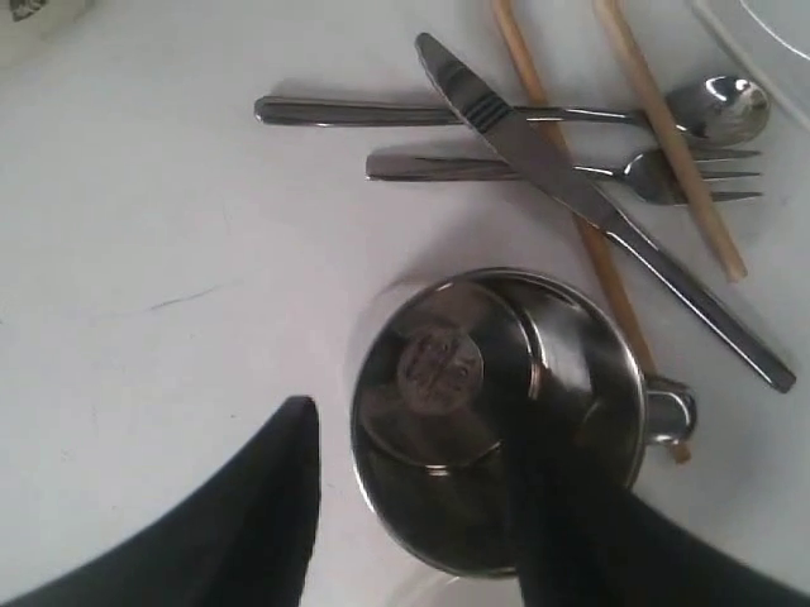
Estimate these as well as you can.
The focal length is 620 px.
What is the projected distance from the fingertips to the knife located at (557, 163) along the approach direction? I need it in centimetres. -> 14.6cm
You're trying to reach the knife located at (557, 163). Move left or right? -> right
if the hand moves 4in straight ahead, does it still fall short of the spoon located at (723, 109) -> yes
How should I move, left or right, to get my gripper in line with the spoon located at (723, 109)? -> right
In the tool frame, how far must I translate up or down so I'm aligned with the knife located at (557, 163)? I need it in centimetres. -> up 2.7cm
